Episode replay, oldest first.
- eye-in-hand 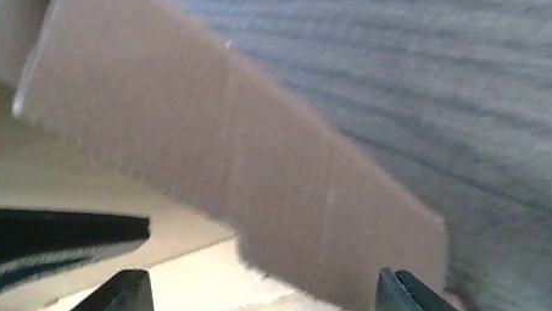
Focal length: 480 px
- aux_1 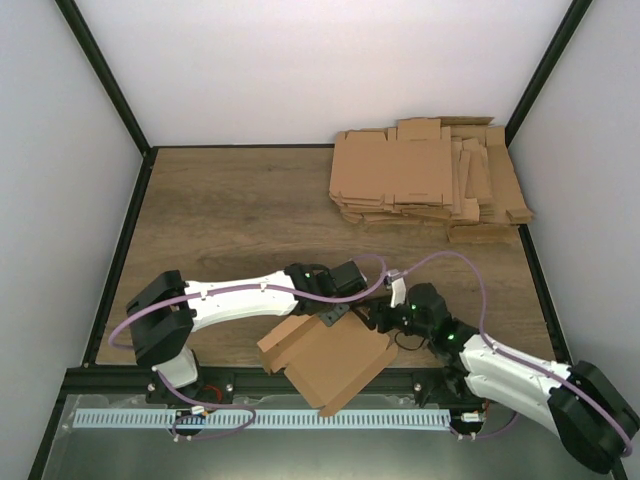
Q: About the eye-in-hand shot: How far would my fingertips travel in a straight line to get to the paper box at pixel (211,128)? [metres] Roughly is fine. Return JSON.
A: {"value_m": 0.04}
